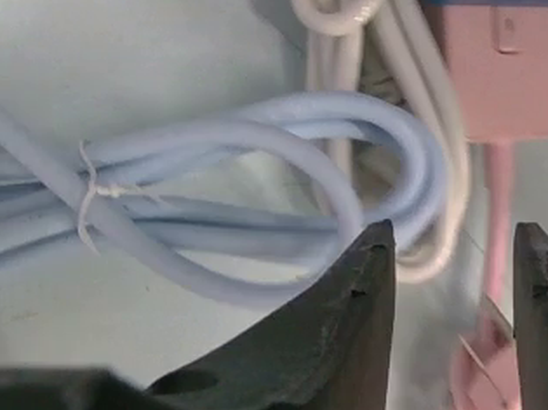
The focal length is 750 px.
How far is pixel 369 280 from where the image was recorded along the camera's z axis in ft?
0.37

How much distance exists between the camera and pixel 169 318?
263 mm

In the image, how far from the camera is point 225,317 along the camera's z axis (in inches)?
10.43

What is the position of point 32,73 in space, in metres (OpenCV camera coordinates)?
(-0.071, -0.041, 0.249)

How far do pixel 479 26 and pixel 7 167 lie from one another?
0.469 ft

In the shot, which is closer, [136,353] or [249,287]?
[249,287]

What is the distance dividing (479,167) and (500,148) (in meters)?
0.02

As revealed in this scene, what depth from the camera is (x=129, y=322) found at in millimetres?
262

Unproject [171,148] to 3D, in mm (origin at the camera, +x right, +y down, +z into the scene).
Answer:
(-26, -15, 211)

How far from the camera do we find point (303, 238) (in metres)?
0.23

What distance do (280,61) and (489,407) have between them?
0.14 meters

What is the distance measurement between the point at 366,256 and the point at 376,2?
0.12 meters

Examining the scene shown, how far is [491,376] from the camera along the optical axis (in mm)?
253

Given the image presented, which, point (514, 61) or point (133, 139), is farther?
point (514, 61)

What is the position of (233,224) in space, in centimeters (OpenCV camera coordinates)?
(-1.0, 0.5, 22.8)

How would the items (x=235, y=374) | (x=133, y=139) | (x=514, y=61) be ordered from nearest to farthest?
(x=235, y=374) < (x=133, y=139) < (x=514, y=61)

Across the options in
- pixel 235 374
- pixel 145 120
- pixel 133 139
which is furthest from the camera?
pixel 145 120

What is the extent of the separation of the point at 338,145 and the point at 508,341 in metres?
0.09

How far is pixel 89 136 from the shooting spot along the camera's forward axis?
0.830ft

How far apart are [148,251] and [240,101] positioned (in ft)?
0.22

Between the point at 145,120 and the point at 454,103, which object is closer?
the point at 454,103

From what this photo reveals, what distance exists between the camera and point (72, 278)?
25.9cm

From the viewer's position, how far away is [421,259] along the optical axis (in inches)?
9.10
